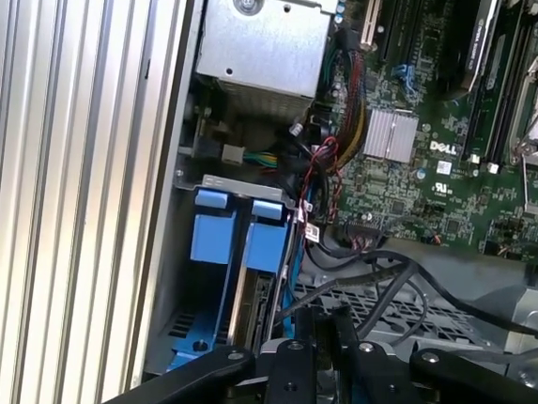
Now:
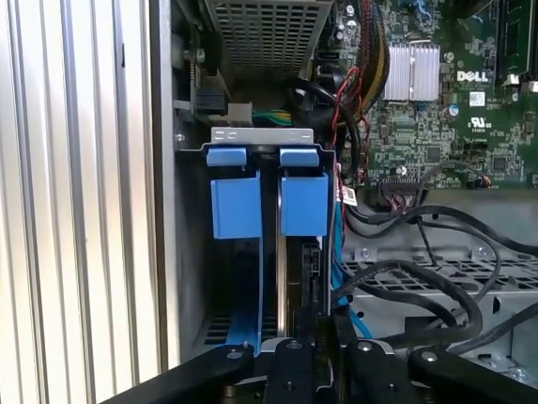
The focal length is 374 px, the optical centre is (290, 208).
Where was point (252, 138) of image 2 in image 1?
[233, 187]
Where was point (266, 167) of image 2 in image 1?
[242, 207]
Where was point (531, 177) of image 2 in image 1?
[478, 242]
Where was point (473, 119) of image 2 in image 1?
[437, 184]
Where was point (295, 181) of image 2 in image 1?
[261, 227]
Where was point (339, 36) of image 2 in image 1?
[334, 94]
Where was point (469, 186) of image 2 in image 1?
[423, 241]
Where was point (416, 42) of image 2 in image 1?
[399, 111]
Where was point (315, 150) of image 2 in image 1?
[280, 206]
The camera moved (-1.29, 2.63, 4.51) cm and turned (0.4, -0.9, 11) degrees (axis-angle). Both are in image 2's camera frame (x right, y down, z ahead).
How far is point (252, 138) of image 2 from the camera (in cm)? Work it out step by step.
Match in image 1: (233, 187)
Lens distortion: small
Corrected for the turn = (233, 187) rotated by (-0.4, 0.9, -11) degrees = (236, 200)
Parallax in y = 200 - 138 = 62 px
Pixels from centre = 200 - 208 = -8 px
Depth = (focal length * move down - pixels from centre * move ahead) / parallax = (374 * 2.63 - (-8) * 4.51) / 62 = (983.62 - (-36.08)) / 62 = 1019.7 / 62 = 16.4 cm
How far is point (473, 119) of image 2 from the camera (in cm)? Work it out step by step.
Match in image 1: (437, 184)
Lens distortion: small
Corrected for the turn = (437, 184) rotated by (-0.4, 0.9, -11) degrees = (437, 158)
Parallax in y = 158 - 119 = 39 px
Pixels from centre = 158 - 208 = -50 px
Depth = (focal length * move down - pixels from centre * move ahead) / parallax = (374 * 2.63 - (-50) * 4.51) / 39 = (983.62 - (-225.5)) / 39 = 1209.12 / 39 = 31.0 cm
